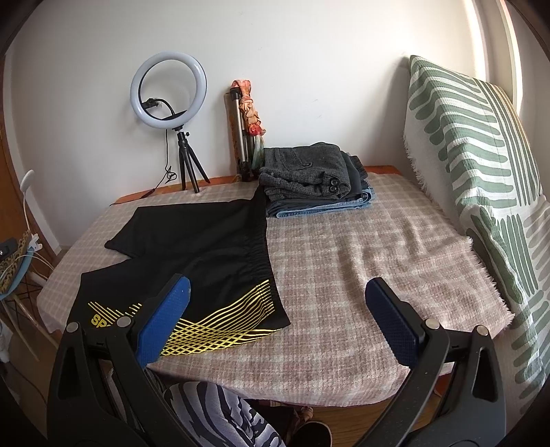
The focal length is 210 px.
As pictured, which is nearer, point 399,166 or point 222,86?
point 222,86

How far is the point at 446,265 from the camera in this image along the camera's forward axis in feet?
1.038

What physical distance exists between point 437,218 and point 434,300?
28.9 centimetres

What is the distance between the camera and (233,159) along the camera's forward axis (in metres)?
0.748

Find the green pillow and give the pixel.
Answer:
(481, 165)

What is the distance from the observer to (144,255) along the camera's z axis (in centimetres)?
43.0

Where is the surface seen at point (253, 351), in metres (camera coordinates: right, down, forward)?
(-0.028, 0.174, 0.255)

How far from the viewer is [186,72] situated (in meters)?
0.529

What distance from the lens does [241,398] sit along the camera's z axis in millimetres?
214

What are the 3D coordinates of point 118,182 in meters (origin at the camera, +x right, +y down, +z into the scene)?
(-0.713, -0.202, 0.762)

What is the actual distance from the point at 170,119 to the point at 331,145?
1.744 ft

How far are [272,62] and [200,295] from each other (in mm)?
700

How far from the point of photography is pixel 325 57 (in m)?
0.527

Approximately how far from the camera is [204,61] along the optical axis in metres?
0.521

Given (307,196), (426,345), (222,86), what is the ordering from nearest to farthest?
(426,345) < (307,196) < (222,86)

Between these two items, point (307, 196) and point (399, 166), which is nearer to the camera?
point (307, 196)

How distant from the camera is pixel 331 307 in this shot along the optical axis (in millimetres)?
302

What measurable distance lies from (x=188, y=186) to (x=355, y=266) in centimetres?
66.1
